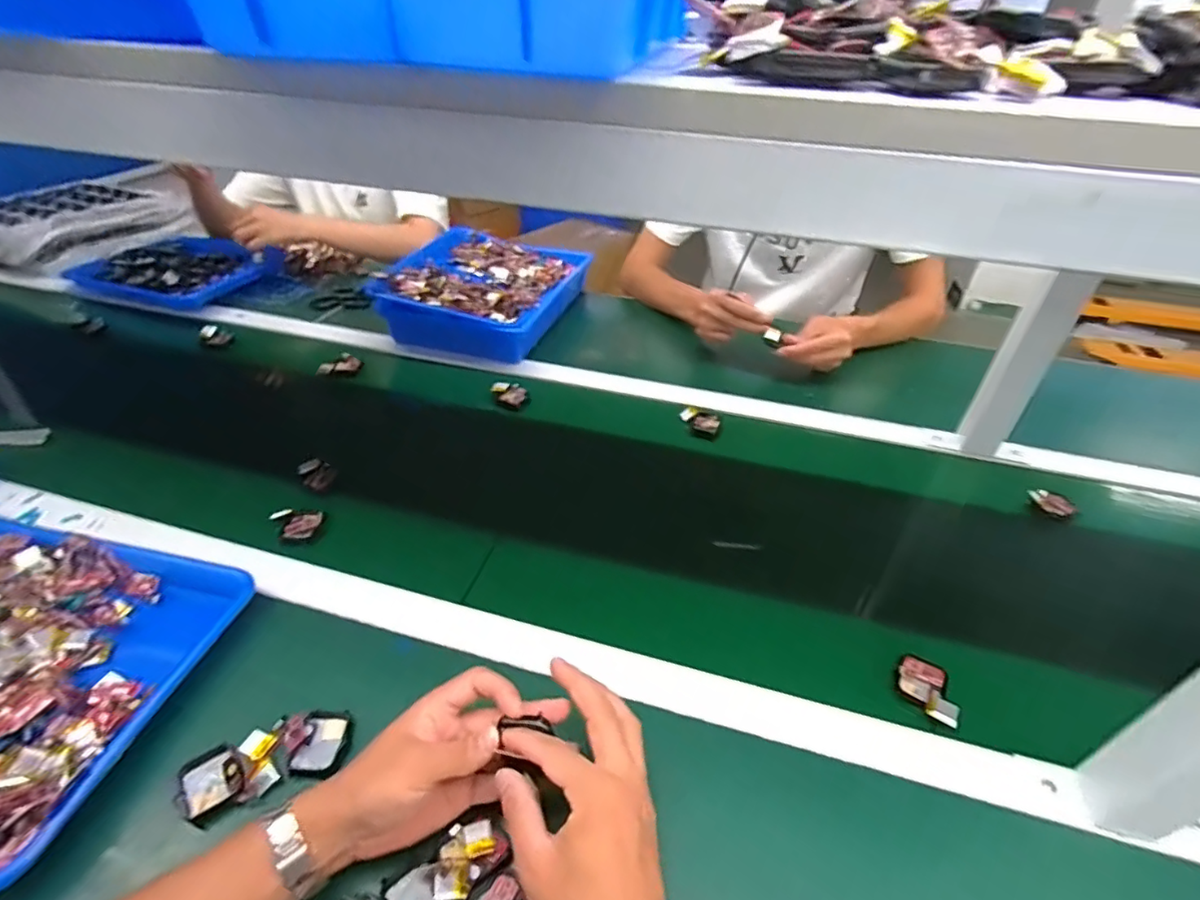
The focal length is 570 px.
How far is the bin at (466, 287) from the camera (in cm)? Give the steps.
Edges: (377, 277), (560, 316)
True size: about 32.4 cm
Size in pixels = sqrt((560 - 377)^2 + (316 - 277)^2) = 187 px
Distance from the camera = focal length * true size / size in pixels = 570 * 32.4 / 187 = 98.8 cm
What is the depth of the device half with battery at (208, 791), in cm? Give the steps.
Edges: (180, 806), (241, 754)
True size: about 5.7 cm
Size in pixels = sqrt((241 - 180)^2 + (806 - 754)^2) = 80 px
Distance from the camera = focal length * true size / size in pixels = 570 * 5.7 / 80 = 40.6 cm
